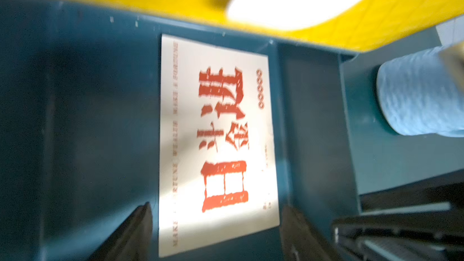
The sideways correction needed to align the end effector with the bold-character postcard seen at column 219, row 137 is 0.001 metres to the right.
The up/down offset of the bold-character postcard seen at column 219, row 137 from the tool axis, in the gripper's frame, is 0.003 metres up.
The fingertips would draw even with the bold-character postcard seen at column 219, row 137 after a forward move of 0.063 metres.
